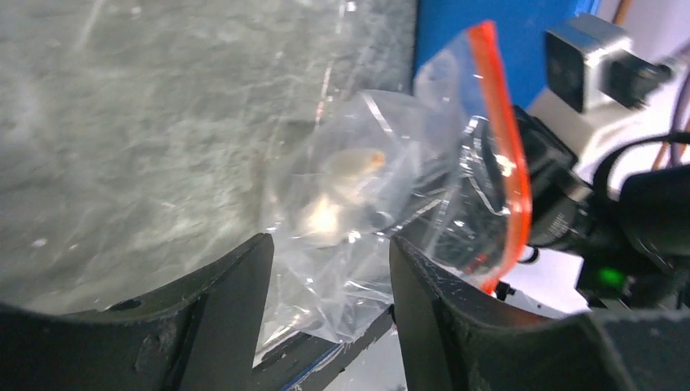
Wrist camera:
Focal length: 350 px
> For the blue bin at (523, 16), what's the left/right correction for the gripper? [cm] Roughly is fine. Use signs: + is right.
13
